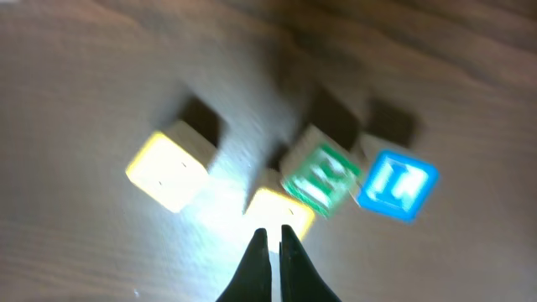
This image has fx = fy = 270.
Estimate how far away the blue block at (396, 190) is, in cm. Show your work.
Actual size: about 3.1 cm
Edge pixels: (385, 214), (411, 158)
Apparent size = sqrt((411 - 385)^2 + (214 - 158)^2) = 62 px
Distance from the camera = focal length * actual size / apparent size = 270 * 3.1 / 62 = 13.5 cm
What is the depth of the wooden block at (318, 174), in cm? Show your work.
Actual size: about 3.2 cm
Edge pixels: (299, 199), (341, 147)
Apparent size = sqrt((341 - 299)^2 + (199 - 147)^2) = 67 px
Distance from the camera = focal length * actual size / apparent size = 270 * 3.2 / 67 = 12.9 cm
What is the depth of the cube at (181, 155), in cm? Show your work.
Actual size: about 4.0 cm
Edge pixels: (149, 195), (199, 134)
Apparent size = sqrt((199 - 149)^2 + (195 - 134)^2) = 79 px
Distance from the camera = focal length * actual size / apparent size = 270 * 4.0 / 79 = 13.7 cm
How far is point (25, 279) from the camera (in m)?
0.190
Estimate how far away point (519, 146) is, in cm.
15.3
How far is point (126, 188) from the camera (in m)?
0.167
